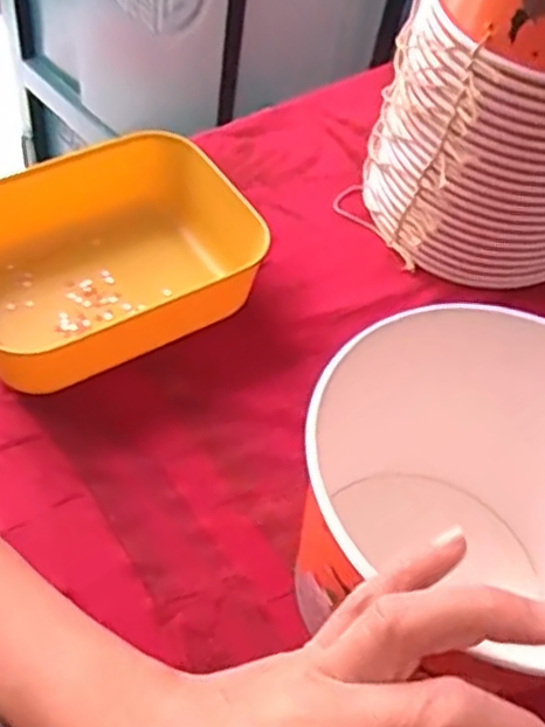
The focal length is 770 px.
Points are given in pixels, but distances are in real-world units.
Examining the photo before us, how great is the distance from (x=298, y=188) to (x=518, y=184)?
0.175 m

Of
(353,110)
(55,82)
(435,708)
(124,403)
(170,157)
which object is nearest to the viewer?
(435,708)

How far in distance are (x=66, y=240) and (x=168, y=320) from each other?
0.121 m

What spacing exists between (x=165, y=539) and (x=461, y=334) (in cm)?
19.0

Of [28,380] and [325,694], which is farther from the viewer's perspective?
[28,380]

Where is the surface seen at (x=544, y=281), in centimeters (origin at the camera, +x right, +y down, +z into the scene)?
(19.6, -5.9, 58.4)

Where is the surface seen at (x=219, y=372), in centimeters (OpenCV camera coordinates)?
(-3.4, 0.6, 49.2)

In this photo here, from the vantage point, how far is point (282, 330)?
1.709 feet

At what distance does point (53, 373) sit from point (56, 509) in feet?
0.256

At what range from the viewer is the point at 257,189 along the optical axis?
0.614m

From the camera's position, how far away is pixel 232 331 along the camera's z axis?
512 millimetres

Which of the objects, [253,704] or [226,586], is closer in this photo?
[253,704]

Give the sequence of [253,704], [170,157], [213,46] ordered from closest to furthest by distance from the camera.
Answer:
[253,704]
[170,157]
[213,46]

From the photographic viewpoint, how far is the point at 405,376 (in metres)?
0.397

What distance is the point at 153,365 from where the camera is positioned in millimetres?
487

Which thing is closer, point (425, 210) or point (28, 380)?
point (28, 380)

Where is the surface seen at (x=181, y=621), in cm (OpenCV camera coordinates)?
(-4.7, 13.4, 39.0)

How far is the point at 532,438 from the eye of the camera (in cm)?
39.7

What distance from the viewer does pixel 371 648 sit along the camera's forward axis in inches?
9.10

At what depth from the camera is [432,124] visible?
50.6 centimetres

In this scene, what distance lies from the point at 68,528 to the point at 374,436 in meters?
0.176

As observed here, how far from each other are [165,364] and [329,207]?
202 mm

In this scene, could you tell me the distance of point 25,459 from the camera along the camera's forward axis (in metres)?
0.433
